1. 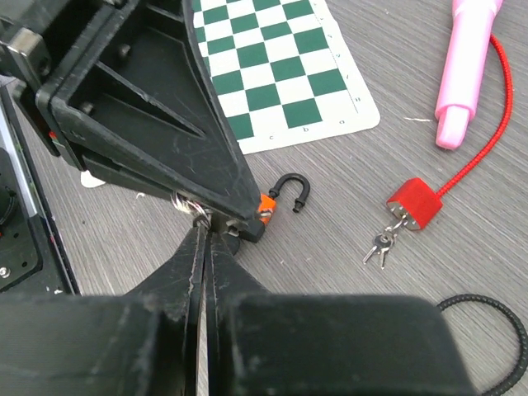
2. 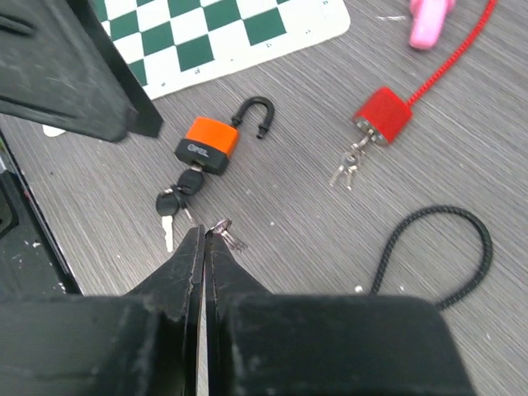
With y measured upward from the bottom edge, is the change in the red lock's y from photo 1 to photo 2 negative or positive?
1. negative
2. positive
2.

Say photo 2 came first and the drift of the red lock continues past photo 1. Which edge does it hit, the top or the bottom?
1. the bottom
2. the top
1.

